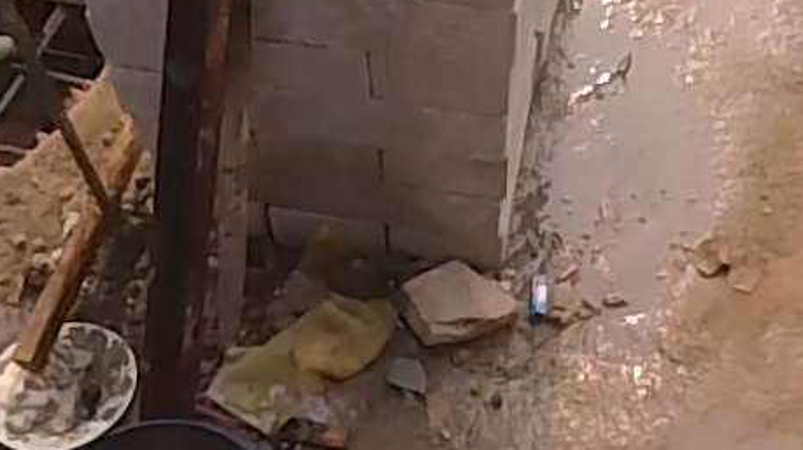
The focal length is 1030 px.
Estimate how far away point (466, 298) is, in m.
1.69
